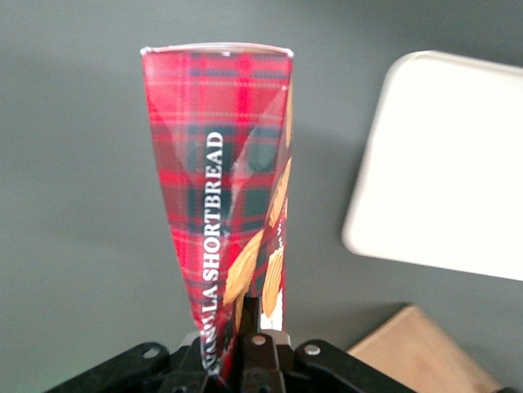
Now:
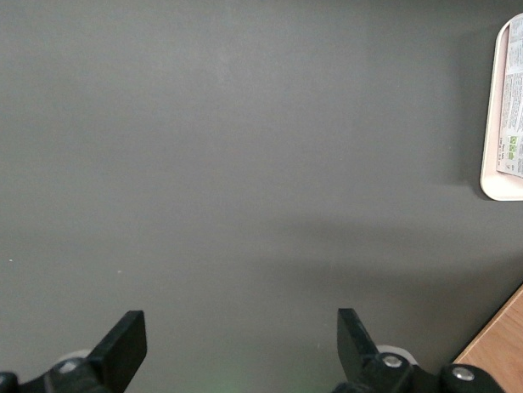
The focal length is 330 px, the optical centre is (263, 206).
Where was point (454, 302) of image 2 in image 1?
[306, 340]
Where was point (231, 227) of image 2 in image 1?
[69, 226]
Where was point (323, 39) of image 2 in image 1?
[195, 23]
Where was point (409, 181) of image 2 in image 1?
hidden
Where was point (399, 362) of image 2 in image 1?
on the gripper
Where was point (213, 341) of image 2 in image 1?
[48, 339]
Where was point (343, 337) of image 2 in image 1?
on the gripper
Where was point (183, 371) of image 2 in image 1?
[13, 363]
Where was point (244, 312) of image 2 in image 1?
[84, 316]
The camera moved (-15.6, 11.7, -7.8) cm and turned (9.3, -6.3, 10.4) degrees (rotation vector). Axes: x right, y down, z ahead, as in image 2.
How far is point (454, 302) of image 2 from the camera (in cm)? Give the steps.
Same point in image 1: (306, 340)
Lens distortion: small
Corrected for the turn = (306, 340) rotated by (-9.3, 6.3, -10.4) degrees = (380, 397)
Parallax in y = 397 - 302 = 95 px
Pixels from centre = 397 - 206 = 191 px
Depth = (focal length · move down - pixels from centre · move ahead) / parallax = (330 · 11.7 - 191 · (-7.8)) / 95 = (3861 - (-1489.8)) / 95 = 5350.8 / 95 = 56.3 cm
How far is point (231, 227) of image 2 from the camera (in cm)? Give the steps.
Same point in image 1: (69, 226)
Lens distortion: small
Corrected for the turn = (69, 226) rotated by (-9.3, 6.3, -10.4) degrees = (121, 309)
Parallax in x = 121 - 231 = -110 px
Pixels from centre = 121 - 263 = -142 px
Depth = (focal length · move right - pixels from centre · move ahead) / parallax = (330 · (-15.6) - (-142) · (-7.8)) / (-110) = (-5148 - 1107.6) / (-110) = -6255.6 / (-110) = 56.9 cm
